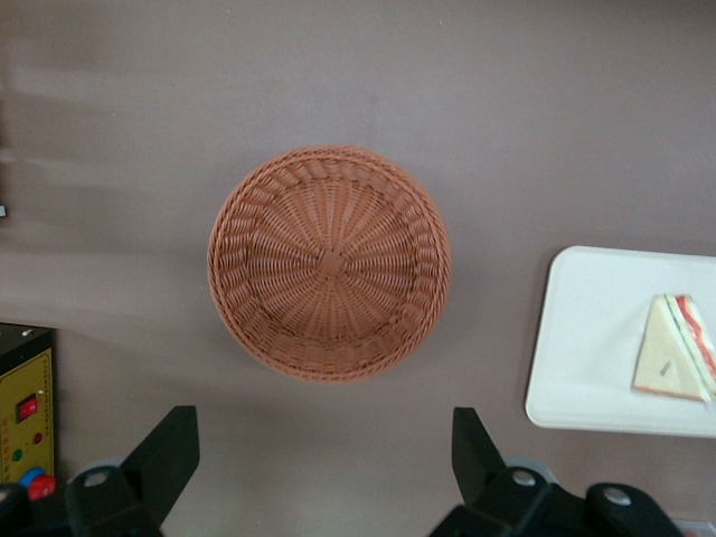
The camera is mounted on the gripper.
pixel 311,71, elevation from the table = 0 millimetres.
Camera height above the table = 571 millimetres.
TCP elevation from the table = 422 millimetres.
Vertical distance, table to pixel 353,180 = 18 millimetres.
